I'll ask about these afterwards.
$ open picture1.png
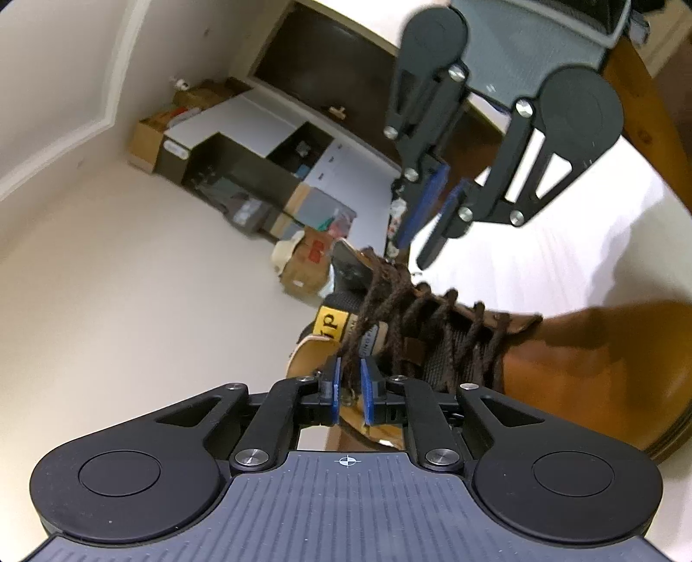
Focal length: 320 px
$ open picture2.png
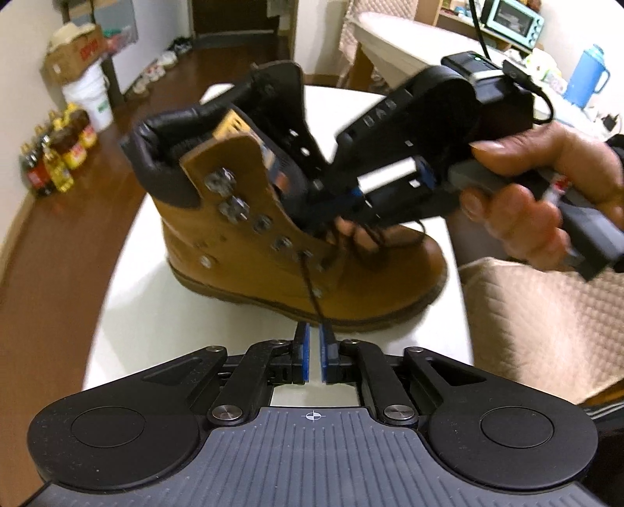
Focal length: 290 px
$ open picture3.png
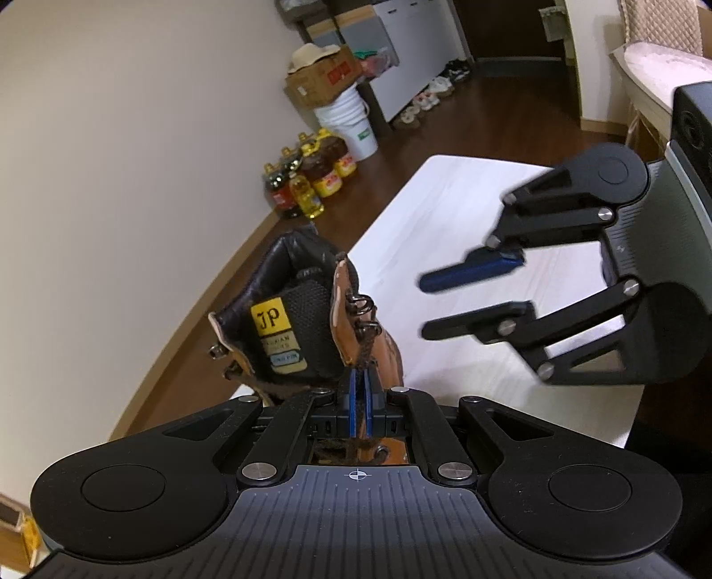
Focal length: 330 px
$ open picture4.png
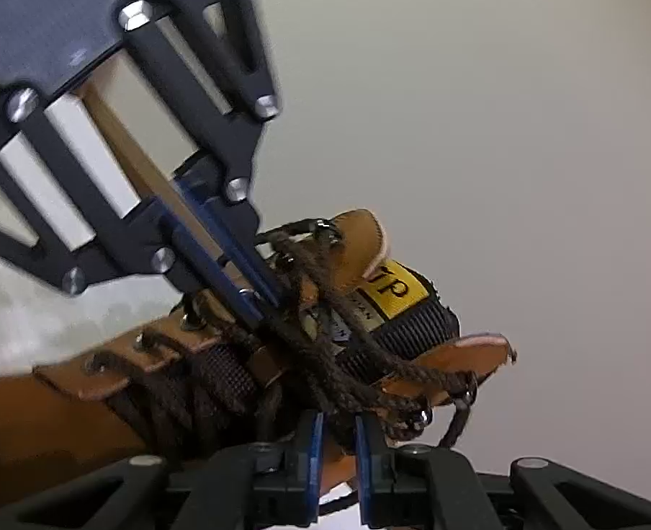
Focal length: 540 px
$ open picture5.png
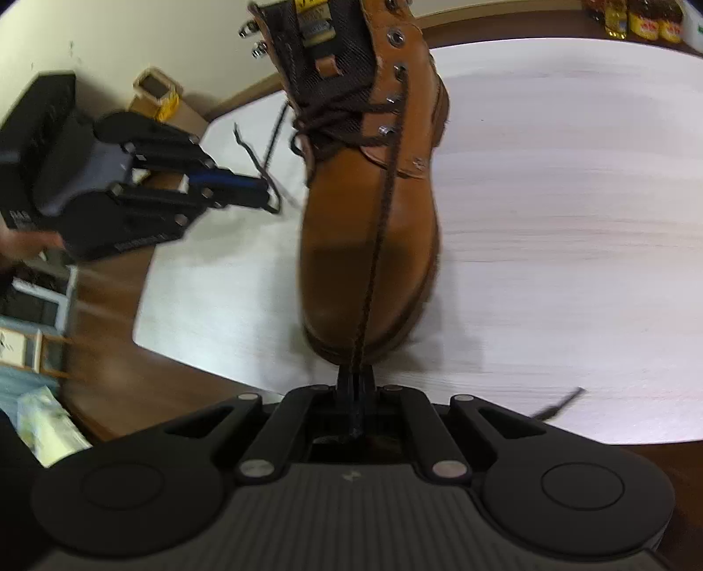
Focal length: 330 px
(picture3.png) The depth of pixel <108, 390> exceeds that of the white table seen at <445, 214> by 3.1 ft.
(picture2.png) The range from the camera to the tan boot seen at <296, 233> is 0.6 ft.
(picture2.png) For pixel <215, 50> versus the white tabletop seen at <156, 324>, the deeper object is pixel <215, 50>.
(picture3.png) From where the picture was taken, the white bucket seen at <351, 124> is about 6.6 ft away.
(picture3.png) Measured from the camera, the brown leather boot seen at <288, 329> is 0.6 ft away.
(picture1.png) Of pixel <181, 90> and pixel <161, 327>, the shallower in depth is pixel <161, 327>.
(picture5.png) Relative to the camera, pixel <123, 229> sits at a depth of 0.5 ft.
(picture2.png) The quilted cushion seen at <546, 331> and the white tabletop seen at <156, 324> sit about 2.6 ft from each other.
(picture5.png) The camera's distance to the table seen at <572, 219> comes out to 0.5 ft.
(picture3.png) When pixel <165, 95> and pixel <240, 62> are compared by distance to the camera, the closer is pixel <165, 95>.
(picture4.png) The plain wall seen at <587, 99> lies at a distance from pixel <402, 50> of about 2.1 ft.
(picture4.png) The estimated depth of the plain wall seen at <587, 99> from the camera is 5.1 ft.
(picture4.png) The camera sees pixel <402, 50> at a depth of 5.7 ft.
